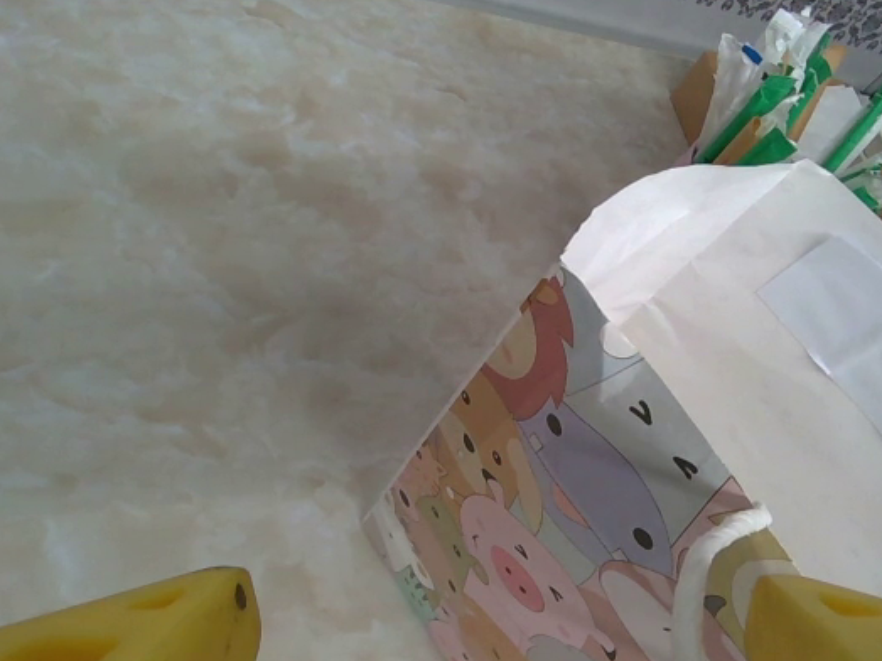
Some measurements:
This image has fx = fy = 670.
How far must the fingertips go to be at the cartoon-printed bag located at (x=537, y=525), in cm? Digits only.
11.2
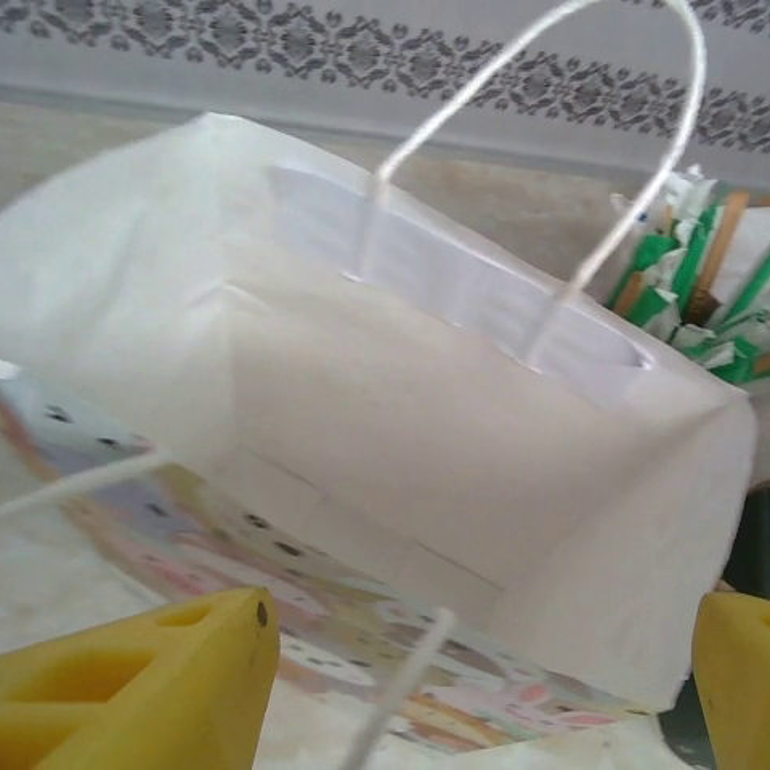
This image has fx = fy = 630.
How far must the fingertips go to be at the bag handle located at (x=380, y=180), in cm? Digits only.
16.4
